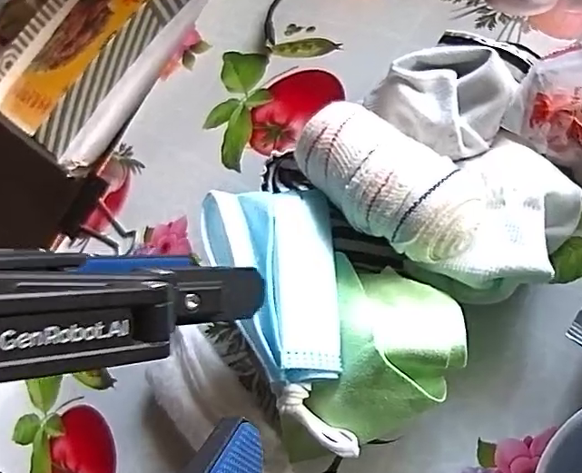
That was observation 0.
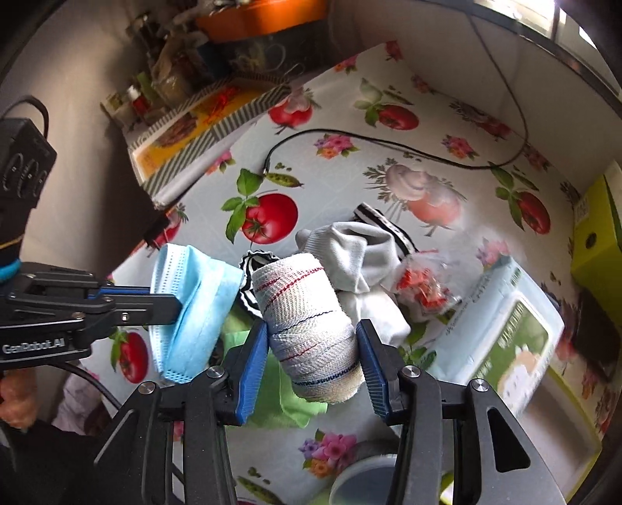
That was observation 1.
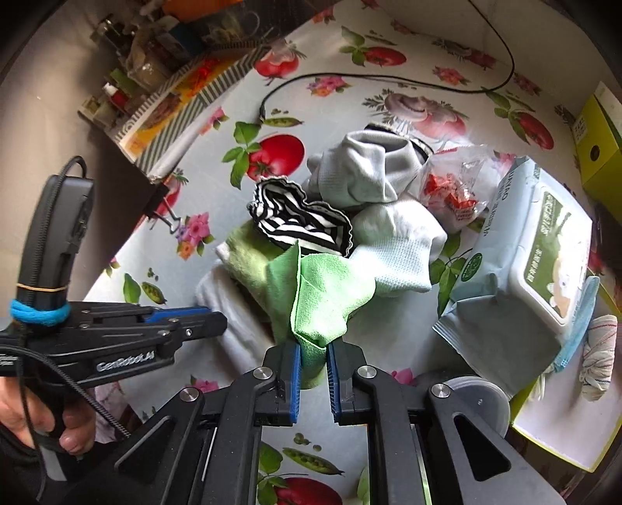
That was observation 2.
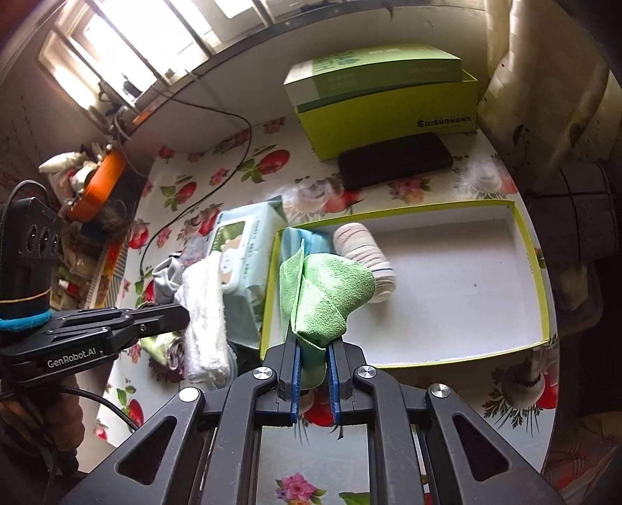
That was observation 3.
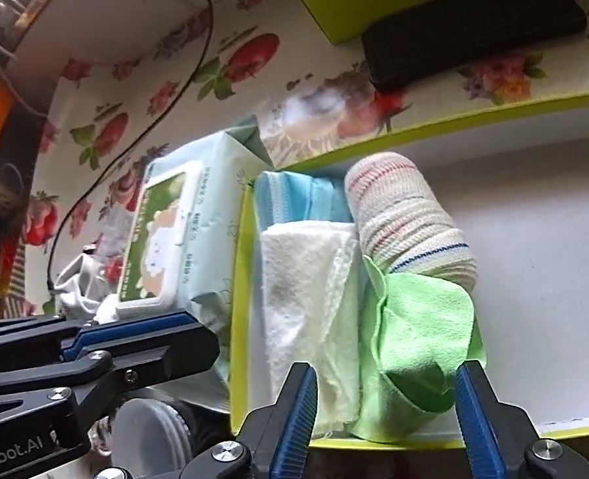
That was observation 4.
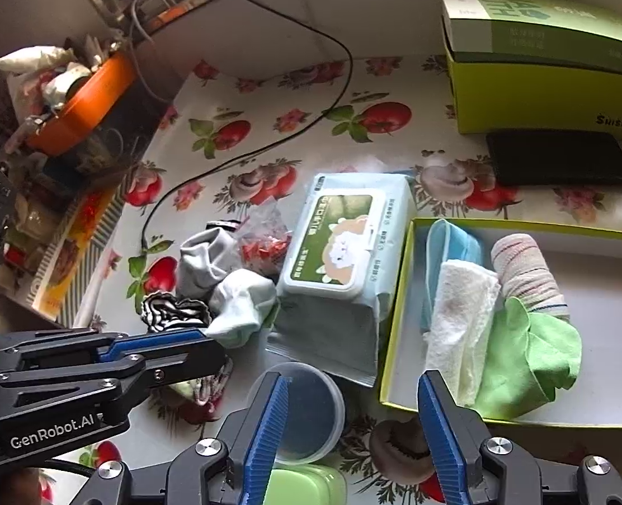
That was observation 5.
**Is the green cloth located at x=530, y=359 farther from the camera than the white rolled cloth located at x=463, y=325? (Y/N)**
N

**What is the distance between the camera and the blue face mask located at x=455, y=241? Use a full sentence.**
The camera sees the blue face mask located at x=455, y=241 at a depth of 9.6 inches.

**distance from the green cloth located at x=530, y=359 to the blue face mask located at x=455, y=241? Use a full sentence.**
Going straight from the green cloth located at x=530, y=359 to the blue face mask located at x=455, y=241 covers 4.2 inches.

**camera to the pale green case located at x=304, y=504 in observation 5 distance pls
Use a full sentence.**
The picture puts the pale green case located at x=304, y=504 in observation 5 at a depth of 6.8 inches.

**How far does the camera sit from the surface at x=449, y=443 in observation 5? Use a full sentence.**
Measured from the camera, the surface at x=449, y=443 in observation 5 is 2.8 inches away.

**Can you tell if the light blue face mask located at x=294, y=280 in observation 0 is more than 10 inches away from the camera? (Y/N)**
N

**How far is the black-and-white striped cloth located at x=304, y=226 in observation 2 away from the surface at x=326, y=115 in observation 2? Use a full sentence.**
The black-and-white striped cloth located at x=304, y=226 in observation 2 and the surface at x=326, y=115 in observation 2 sit about 6.1 inches from each other.

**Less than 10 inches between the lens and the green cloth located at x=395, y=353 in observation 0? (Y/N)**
Y

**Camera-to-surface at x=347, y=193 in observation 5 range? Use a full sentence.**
From where the picture was taken, the surface at x=347, y=193 in observation 5 is about 11.0 inches away.

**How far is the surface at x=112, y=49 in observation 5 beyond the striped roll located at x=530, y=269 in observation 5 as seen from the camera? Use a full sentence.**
The depth of the surface at x=112, y=49 in observation 5 exceeds that of the striped roll located at x=530, y=269 in observation 5 by 11.5 inches.

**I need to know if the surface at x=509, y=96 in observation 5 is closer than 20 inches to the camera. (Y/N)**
Y

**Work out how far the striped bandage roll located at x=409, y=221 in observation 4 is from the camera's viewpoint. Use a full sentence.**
The striped bandage roll located at x=409, y=221 in observation 4 sits 6.7 inches from the camera.

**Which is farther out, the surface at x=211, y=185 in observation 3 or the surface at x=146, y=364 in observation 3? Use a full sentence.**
Of the surface at x=211, y=185 in observation 3 and the surface at x=146, y=364 in observation 3, the more remote from the camera is the surface at x=211, y=185 in observation 3.

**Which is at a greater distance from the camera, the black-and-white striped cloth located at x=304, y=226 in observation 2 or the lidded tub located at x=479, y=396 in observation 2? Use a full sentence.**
From the camera's viewpoint, the farther of the black-and-white striped cloth located at x=304, y=226 in observation 2 and the lidded tub located at x=479, y=396 in observation 2 is the black-and-white striped cloth.

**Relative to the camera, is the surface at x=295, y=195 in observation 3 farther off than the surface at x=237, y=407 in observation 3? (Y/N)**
Y

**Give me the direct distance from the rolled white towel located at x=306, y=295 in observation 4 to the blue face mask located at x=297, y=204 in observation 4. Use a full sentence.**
The actual distance between the rolled white towel located at x=306, y=295 in observation 4 and the blue face mask located at x=297, y=204 in observation 4 is close to 2.2 inches.

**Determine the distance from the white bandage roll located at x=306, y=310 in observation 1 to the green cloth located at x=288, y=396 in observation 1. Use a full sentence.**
A string stretched from the white bandage roll located at x=306, y=310 in observation 1 to the green cloth located at x=288, y=396 in observation 1 would measure 3.0 inches.

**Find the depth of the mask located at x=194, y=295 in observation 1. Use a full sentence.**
The camera sees the mask located at x=194, y=295 in observation 1 at a depth of 5.1 inches.

